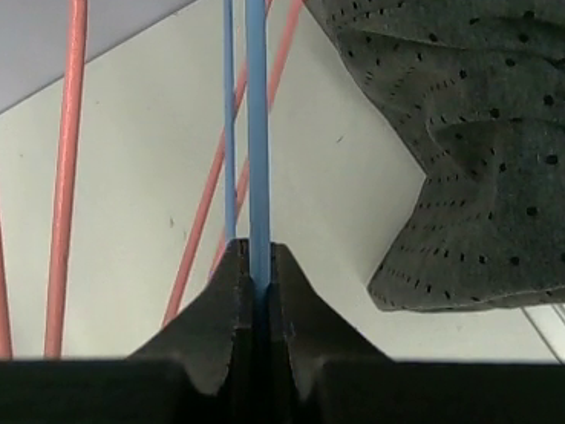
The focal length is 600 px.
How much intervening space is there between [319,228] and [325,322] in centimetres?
46.1

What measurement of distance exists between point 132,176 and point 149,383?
577mm

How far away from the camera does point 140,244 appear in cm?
57.2

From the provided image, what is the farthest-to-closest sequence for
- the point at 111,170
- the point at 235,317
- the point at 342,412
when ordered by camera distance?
the point at 111,170 > the point at 235,317 > the point at 342,412

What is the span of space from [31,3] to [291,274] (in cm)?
50.7

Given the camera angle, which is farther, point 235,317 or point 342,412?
point 235,317

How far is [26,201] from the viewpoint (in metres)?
0.599

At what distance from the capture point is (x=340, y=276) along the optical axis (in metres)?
0.542

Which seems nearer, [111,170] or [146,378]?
[146,378]

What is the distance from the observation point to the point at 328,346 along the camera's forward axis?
0.084 meters

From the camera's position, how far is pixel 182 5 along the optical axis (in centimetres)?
63.6

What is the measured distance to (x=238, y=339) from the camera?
0.286 ft

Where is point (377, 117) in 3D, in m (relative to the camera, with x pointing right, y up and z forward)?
(0.091, 0.092, 0.576)

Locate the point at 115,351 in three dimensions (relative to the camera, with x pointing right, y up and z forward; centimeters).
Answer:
(-15.2, -12.6, 54.9)

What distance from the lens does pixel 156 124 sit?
0.603 meters

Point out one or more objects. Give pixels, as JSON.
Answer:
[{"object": "blue hanger", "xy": [258, 34]}, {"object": "skirt", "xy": [492, 112]}]

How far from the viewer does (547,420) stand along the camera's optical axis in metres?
0.033

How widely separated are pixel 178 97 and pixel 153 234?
145 mm
